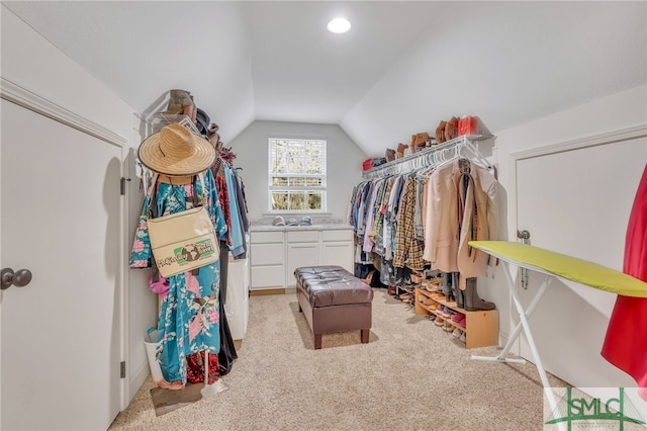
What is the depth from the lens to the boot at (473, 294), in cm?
239.3
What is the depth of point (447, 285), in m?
2.564
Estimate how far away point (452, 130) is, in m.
2.562
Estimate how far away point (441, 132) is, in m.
2.719
